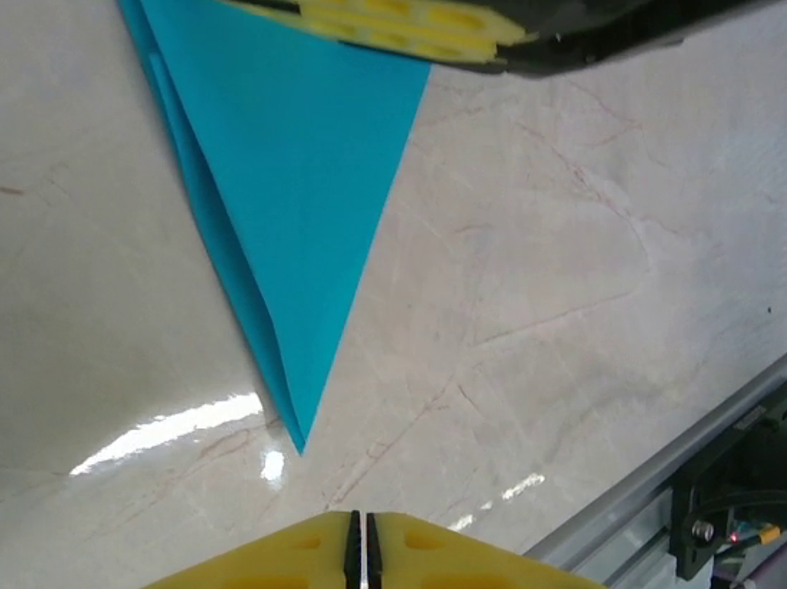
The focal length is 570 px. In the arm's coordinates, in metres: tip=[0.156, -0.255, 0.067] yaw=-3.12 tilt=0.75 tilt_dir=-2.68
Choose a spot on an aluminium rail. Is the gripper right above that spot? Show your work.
Aluminium rail: pixel (642, 495)
Where the gripper would land: (218, 450)
Offset right in the image ≈ 0.231 m
Offset up in the image ≈ -0.083 m
Image right, in the arm's axes = (cos(yaw), sin(yaw)) = (cos(-3.12), sin(-3.12)) = (-1.000, -0.022)
Image up, in the arm's axes = (-sin(yaw), cos(yaw)) = (0.022, -1.000)
Move = offset right × image right + offset up × image up = 0.231 × (-1.000, -0.022) + (-0.083) × (0.022, -1.000) = (-0.233, 0.078) m
New position = tip + move = (0.156, -0.255) + (-0.233, 0.078) = (-0.077, -0.177) m
Length of the move = √((-0.233)² + 0.078²) = 0.246 m
Lined up (within 0.02 m)? 0.246 ≥ 0.02, so no
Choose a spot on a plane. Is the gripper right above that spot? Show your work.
Plane: pixel (288, 168)
Where the gripper would land: (218, 450)
Offset right in the image ≈ 0.018 m
Offset up in the image ≈ 0.066 m
Image right, in the arm's axes = (cos(yaw), sin(yaw)) = (cos(-3.12), sin(-3.12)) = (-1.000, -0.022)
Image up, in the arm's axes = (-sin(yaw), cos(yaw)) = (0.022, -1.000)
Move = offset right × image right + offset up × image up = 0.018 × (-1.000, -0.022) + 0.066 × (0.022, -1.000) = (-0.017, -0.066) m
New position = tip + move = (0.156, -0.255) + (-0.017, -0.066) = (0.139, -0.321) m
Length of the move = √((-0.017)² + (-0.066)²) = 0.068 m
Lined up (within 0.02 m)? 0.068 ≥ 0.02, so no
